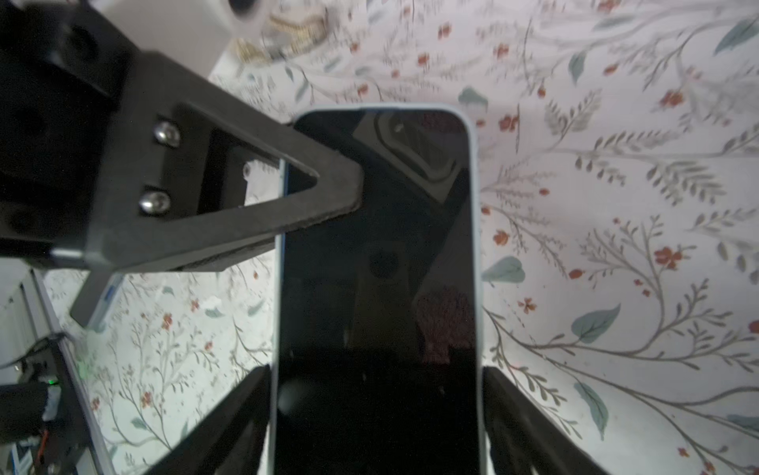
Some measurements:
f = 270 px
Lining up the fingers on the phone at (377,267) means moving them 0 cm to the right and 3 cm up.
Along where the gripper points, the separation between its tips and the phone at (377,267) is 2 cm.
